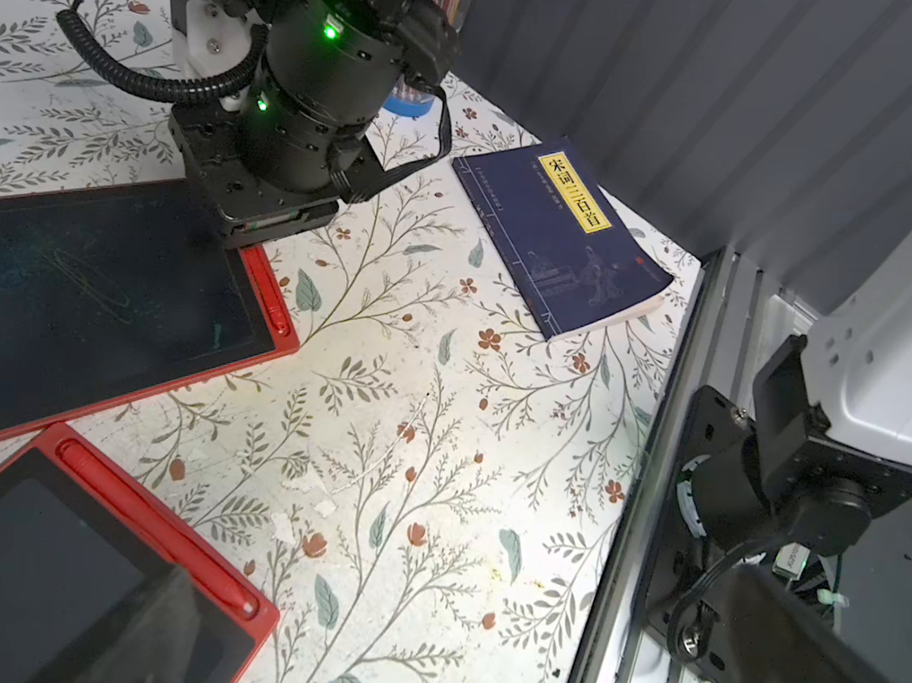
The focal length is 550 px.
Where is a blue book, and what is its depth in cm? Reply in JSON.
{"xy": [588, 280], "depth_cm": 46.1}
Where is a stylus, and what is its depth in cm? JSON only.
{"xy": [101, 480], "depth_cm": 26.3}
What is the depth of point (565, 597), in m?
0.32
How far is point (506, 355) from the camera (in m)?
0.40
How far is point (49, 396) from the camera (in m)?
0.28
